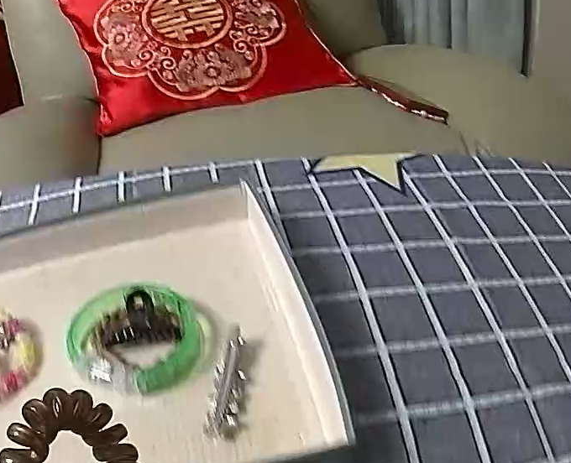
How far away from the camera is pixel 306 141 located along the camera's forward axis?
26.37 inches

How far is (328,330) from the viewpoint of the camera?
29.5 cm

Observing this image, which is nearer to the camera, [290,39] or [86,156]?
[86,156]

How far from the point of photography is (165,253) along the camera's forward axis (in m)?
0.348

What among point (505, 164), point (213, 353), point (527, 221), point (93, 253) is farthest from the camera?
point (505, 164)

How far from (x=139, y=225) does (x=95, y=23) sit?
63.5cm

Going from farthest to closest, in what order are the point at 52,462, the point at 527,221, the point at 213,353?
the point at 527,221
the point at 213,353
the point at 52,462

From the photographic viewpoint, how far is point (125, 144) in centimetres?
74.3

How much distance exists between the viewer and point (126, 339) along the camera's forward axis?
27.0 cm

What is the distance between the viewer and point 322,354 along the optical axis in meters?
0.244

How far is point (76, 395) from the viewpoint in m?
0.112

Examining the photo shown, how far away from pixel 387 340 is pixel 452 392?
4.8 centimetres

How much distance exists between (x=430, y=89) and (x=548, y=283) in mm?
526

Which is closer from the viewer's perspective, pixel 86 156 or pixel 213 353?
pixel 213 353

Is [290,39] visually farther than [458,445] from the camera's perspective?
Yes

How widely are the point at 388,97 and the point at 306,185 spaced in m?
0.401

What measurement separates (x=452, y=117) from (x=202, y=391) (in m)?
0.603

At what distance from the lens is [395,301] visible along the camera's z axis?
1.033ft

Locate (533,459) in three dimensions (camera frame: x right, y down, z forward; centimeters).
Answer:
(13.7, 10.2, 23.0)

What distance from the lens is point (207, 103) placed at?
0.783m

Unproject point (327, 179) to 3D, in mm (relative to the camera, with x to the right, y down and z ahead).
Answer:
(35, -43, 427)

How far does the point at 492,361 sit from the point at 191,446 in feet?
0.586

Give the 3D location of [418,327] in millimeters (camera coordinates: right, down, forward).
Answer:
(80, 52, 298)
